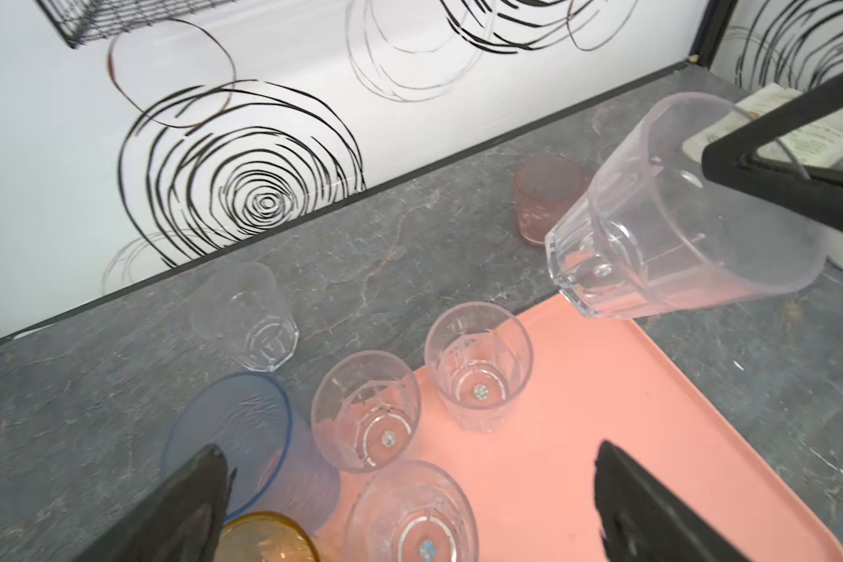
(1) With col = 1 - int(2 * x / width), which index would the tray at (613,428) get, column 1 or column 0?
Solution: column 0
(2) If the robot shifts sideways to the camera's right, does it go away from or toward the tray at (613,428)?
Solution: toward
